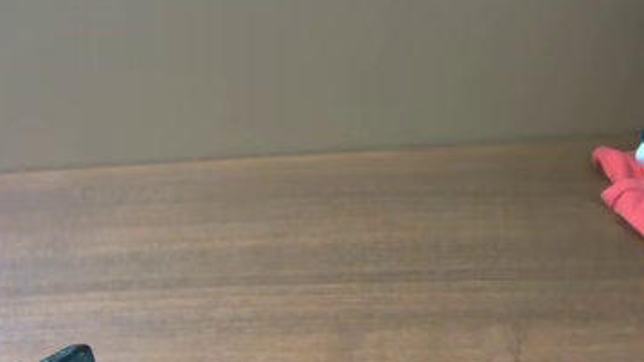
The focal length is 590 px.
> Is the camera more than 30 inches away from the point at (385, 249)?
No.
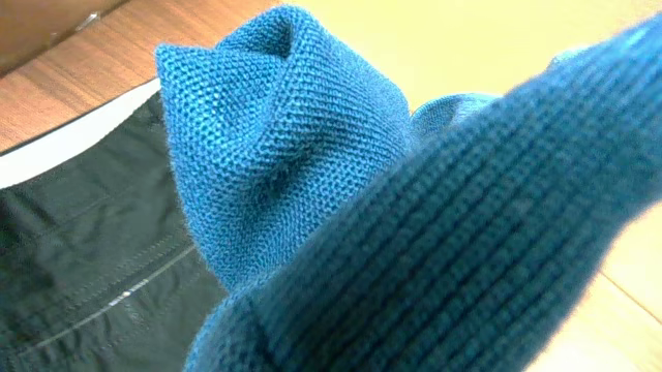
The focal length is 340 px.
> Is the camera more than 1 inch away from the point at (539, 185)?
Yes.
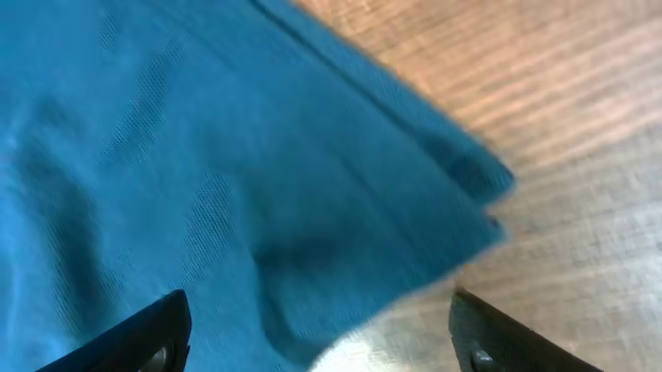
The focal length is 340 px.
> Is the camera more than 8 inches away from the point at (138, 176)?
No.
